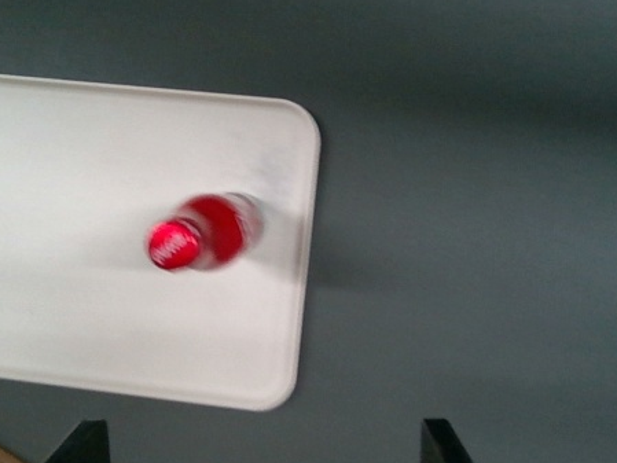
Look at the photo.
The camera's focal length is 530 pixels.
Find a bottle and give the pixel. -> (201, 235)
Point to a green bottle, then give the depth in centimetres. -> not in the image
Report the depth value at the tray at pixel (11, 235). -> 45.5 cm
